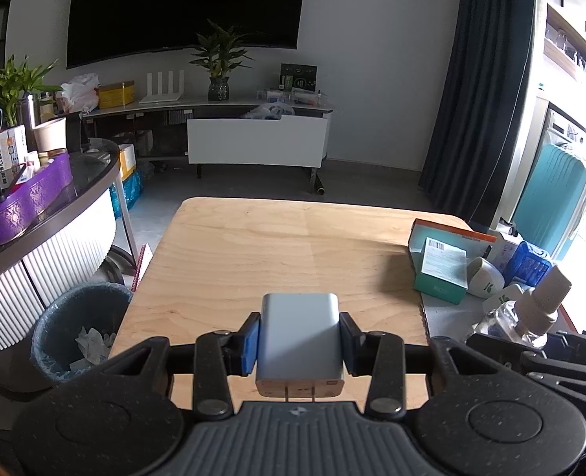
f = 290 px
At which pixel can you see a lined waste bin, and how far away, in m?

[77, 329], 0.45 m

Checking: how far is the wooden table located at [238, 260] from my camera right now? A rough figure will do.

0.39 m from the camera.

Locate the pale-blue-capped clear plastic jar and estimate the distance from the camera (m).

I can't spot any pale-blue-capped clear plastic jar.

